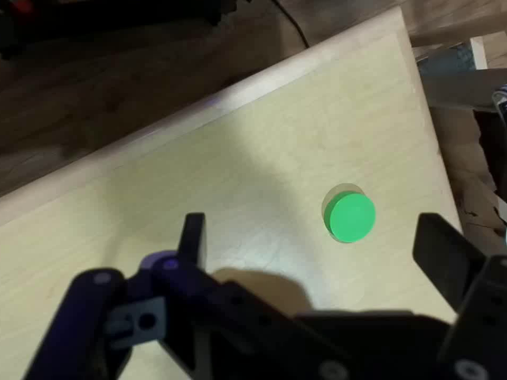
1. So how far away from us is the green lid in this picture? Tell me briefly.
The camera is separated from the green lid by 20.9 inches.
2. To pick up the green lid, how wide is it across? Tell me briefly.
From the image, the width of the green lid is estimated at 2.7 inches.
